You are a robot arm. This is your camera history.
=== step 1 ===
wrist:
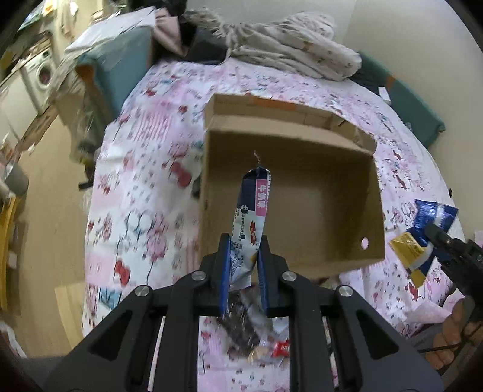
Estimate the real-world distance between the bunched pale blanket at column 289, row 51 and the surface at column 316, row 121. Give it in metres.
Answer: 0.619 metres
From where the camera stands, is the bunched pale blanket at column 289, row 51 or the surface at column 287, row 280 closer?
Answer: The surface at column 287, row 280
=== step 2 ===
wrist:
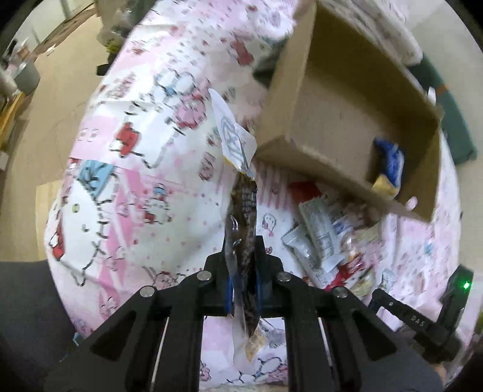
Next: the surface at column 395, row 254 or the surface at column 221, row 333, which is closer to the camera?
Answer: The surface at column 221, row 333
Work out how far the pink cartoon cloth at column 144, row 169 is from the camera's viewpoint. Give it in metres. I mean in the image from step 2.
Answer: 0.168 metres
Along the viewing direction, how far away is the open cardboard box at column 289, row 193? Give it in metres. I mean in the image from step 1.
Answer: 0.326 metres
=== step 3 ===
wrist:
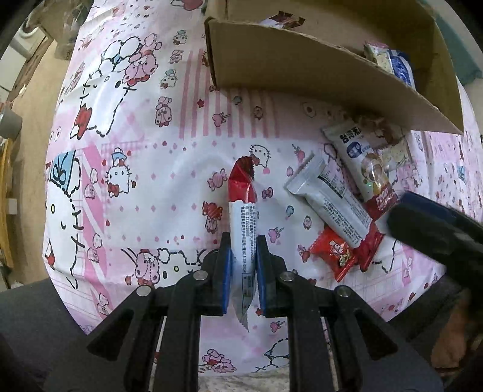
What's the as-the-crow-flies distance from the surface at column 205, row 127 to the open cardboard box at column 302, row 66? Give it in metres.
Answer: 0.085 metres
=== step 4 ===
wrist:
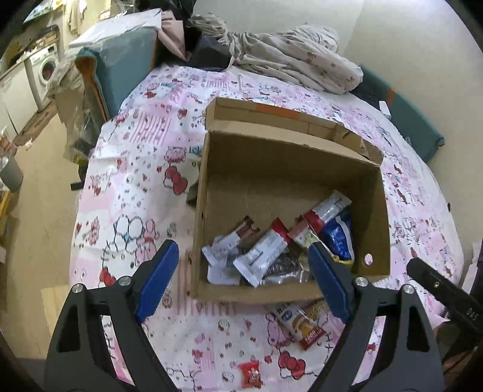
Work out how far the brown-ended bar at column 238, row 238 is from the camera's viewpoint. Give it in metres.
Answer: 0.252 metres
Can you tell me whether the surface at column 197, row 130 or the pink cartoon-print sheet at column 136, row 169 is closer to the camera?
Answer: The pink cartoon-print sheet at column 136, row 169
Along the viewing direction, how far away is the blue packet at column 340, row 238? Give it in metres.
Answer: 0.268 metres
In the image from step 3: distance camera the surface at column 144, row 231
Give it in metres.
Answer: 0.124 metres
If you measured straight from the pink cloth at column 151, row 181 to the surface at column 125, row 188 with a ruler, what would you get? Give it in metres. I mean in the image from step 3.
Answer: 0.024 metres
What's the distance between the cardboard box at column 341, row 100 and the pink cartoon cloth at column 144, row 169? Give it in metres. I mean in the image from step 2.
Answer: 0.282 metres
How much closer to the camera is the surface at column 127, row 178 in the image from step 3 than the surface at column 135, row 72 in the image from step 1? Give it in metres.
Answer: 0.326 metres
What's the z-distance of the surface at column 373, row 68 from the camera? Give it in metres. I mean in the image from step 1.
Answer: 0.840 metres
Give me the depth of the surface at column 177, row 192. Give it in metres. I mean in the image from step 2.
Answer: 0.174 metres
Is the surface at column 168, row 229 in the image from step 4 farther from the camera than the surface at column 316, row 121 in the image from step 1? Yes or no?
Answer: No
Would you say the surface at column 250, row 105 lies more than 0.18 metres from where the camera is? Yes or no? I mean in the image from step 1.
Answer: Yes
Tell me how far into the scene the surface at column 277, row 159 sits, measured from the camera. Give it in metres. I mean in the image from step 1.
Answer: 0.299 metres
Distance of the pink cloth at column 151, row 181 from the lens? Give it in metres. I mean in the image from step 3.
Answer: 0.127 metres
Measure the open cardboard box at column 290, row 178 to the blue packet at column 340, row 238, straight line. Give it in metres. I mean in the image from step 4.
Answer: 0.133 metres
